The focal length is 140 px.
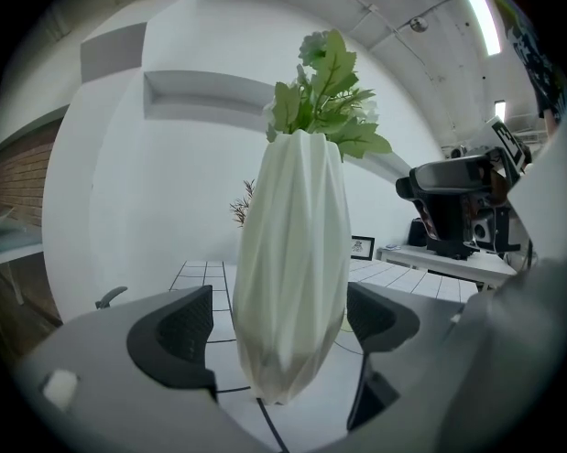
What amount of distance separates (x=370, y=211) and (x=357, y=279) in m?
0.727

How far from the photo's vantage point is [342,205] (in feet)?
0.200

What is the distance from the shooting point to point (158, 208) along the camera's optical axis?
1.491ft

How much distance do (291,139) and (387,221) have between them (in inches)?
50.92

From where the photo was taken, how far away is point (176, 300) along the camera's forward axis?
55mm

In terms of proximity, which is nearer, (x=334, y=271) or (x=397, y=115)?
(x=334, y=271)

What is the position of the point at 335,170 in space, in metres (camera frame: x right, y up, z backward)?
(0.025, 0.027, -0.061)

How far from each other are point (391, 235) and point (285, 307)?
54.67 inches

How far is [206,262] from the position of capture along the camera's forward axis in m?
0.408

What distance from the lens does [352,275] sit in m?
0.415

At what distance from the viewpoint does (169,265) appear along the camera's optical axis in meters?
0.487

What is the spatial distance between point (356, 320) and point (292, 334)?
0.040 m

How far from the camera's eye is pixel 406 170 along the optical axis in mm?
1003

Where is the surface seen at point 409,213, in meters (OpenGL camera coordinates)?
(1.404, 0.130, -1.209)

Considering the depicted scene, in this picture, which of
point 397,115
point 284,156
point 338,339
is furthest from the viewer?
point 397,115

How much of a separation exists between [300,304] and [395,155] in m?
1.267

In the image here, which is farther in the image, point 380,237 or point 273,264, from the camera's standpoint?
point 380,237

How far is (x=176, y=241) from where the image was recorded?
1.620 ft

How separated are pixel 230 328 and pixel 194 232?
474 millimetres

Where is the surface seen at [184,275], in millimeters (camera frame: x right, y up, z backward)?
(-250, -125, -299)

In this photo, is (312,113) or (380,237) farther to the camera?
(380,237)

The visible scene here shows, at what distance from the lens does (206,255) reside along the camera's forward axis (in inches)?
21.42

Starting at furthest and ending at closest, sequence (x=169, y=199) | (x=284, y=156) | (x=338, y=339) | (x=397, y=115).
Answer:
(x=397, y=115) > (x=169, y=199) > (x=338, y=339) > (x=284, y=156)
